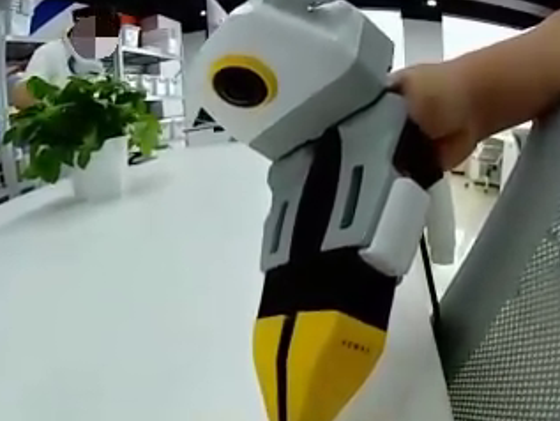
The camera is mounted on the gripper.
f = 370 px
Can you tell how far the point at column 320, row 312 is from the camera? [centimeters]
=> 12.8 centimeters.
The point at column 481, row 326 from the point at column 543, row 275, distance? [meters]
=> 0.051 meters.
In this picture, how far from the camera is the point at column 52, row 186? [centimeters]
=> 118.2 centimeters.
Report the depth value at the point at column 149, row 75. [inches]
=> 155.8 inches.
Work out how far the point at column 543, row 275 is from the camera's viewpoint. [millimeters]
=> 164 millimeters.
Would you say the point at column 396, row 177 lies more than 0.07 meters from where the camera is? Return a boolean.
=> True
